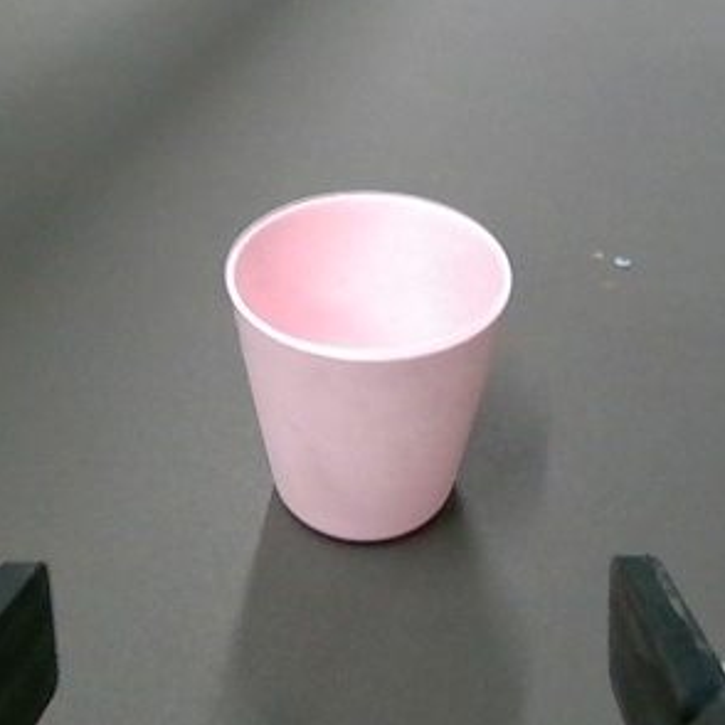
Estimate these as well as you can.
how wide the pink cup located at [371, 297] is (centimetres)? 6.3
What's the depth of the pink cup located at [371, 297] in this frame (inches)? 11.7
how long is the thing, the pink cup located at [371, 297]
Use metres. 0.101
